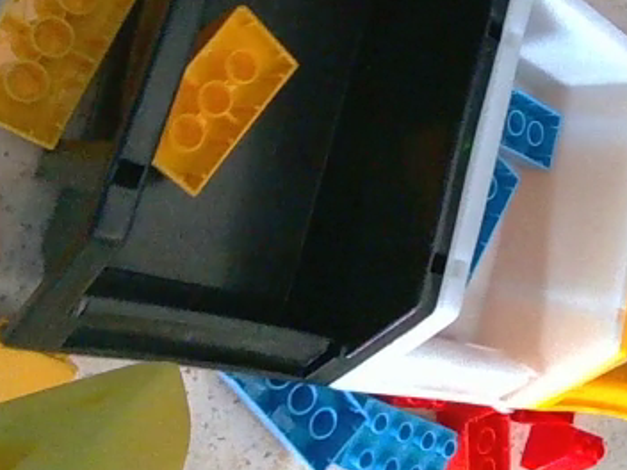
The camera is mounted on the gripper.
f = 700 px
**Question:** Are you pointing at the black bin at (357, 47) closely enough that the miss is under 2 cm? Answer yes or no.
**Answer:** No.

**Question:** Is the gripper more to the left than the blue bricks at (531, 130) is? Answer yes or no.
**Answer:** Yes.

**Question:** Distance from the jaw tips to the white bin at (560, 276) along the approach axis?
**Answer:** 21.0 cm.

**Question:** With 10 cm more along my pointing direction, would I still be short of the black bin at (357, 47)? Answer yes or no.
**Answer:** Yes.

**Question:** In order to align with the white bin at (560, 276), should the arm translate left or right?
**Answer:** Right.

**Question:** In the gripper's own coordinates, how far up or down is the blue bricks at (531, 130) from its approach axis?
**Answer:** Down 8.2 cm.

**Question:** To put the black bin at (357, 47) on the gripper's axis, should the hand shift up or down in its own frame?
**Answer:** Down.

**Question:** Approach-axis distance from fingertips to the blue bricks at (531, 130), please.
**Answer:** 25.9 cm.

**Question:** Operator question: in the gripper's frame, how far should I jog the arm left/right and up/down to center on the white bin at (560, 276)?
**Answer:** Right 7.0 cm and down 13.8 cm.

